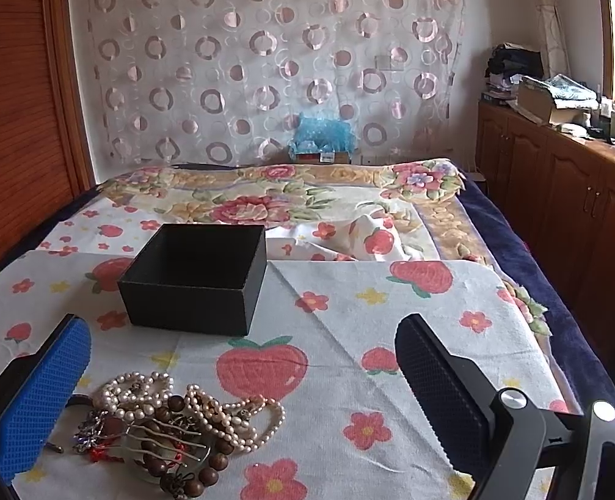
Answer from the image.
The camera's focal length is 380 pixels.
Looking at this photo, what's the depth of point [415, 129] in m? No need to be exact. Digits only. 2.1
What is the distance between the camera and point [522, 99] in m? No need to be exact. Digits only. 1.6
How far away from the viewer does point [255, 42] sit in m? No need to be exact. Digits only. 1.9
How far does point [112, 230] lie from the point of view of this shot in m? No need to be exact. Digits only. 1.0
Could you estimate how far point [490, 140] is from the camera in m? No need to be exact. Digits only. 2.0
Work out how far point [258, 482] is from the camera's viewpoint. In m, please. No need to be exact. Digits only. 0.2
